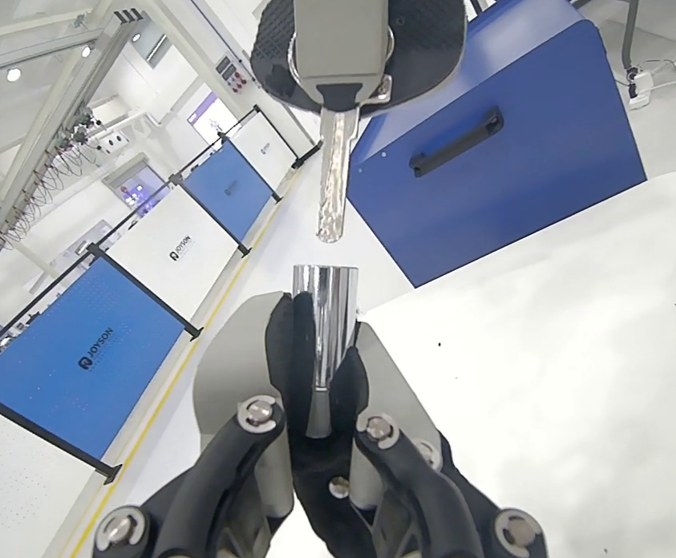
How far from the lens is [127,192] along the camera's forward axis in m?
5.477

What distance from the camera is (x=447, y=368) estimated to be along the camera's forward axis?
0.496m

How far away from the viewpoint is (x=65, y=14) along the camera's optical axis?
14.561 feet

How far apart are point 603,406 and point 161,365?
3577mm

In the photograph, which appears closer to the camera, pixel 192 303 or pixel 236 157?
pixel 192 303

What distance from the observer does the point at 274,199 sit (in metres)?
5.825

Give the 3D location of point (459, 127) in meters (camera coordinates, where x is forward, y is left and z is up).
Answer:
(0.596, -0.177, 0.221)

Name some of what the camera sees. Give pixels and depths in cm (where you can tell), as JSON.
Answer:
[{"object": "chrome lock", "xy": [321, 320], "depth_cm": 10.6}, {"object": "white counter", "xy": [636, 400], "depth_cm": 32.4}, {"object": "blue cabinet", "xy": [500, 142], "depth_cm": 59.0}, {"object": "key", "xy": [334, 175]}]

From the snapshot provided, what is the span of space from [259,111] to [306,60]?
6.717m

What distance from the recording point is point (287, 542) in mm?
396

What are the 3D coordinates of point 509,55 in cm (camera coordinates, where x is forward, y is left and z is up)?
(57.9, -24.2, 31.4)

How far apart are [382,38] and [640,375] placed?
38.7cm

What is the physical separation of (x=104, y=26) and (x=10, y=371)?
4.480 meters

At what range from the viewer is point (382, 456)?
0.078 m

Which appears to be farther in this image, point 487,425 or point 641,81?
point 641,81

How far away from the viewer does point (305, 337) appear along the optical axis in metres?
0.106

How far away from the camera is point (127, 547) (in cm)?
6.0

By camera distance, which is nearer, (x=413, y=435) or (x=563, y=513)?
(x=413, y=435)
